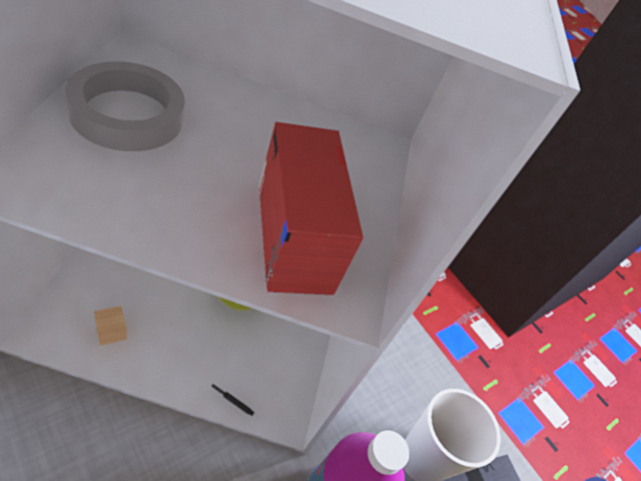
Report the depth value at the cup at [457, 435]. (in centimetres) -> about 59.6 cm
I want to know how far the block at [110, 325] is from the camera. (in centimetres) -> about 57.7 cm
What's the distance to the plug at [234, 401] from the camera position (centimetres)? -> about 58.3 cm
I'm wondering how far the cup at [457, 435] is from the plug at [234, 401]. (in centimetres) -> about 25.7 cm
closer one? point [405, 87] / point [537, 27] -> point [537, 27]
What's the straight distance from point [98, 193] over to the block at [110, 325] (centimetres)? -> about 21.0 cm
How far does the camera sit from point [527, 370] (centimetres)? -> about 169.7 cm
How far into the scene is point [476, 451], counting from the camera (centimetres)? -> about 56.2 cm
